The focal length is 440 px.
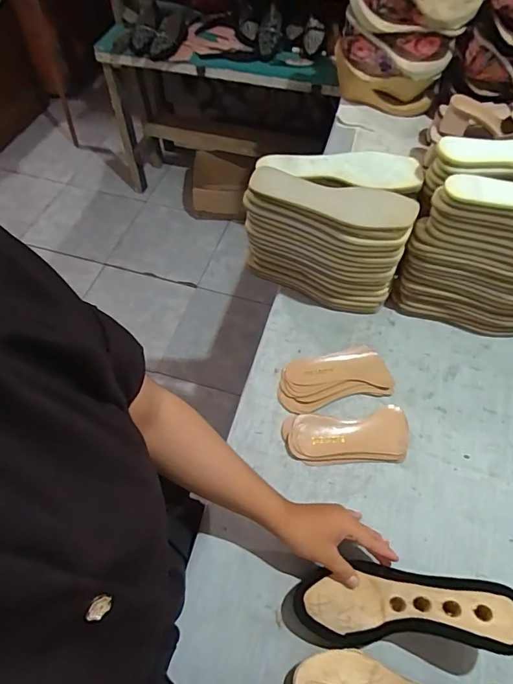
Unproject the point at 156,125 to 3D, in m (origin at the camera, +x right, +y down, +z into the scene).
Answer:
(-0.424, -0.917, 1.875)

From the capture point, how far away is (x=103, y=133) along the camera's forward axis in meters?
2.107

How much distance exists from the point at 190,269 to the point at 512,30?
1.276 meters

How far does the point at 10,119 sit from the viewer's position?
2.068 m

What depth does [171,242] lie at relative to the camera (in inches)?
75.34

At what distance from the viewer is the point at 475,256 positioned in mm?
644

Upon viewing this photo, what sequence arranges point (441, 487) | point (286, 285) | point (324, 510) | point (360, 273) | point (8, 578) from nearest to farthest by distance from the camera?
point (8, 578), point (324, 510), point (441, 487), point (360, 273), point (286, 285)

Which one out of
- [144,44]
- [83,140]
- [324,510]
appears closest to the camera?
[324,510]

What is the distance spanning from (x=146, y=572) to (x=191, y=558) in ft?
0.949

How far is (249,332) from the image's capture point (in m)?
1.654

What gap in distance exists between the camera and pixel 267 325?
0.739 meters

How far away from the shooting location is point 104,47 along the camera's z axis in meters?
1.457

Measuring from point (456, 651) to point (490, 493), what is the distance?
0.199m

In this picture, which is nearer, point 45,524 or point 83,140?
point 45,524

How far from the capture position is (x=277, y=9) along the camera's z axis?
150.4cm

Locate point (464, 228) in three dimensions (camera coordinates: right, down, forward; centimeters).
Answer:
(28.9, -15.8, 61.5)

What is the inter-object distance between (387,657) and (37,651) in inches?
16.71

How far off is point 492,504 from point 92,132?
2.261 metres

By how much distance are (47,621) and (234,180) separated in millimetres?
1980

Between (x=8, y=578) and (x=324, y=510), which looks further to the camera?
(x=324, y=510)

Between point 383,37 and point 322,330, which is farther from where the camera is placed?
point 383,37

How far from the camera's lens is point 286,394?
2.165 ft

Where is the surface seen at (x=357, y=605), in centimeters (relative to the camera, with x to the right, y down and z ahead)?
(11.5, 29.9, 50.2)
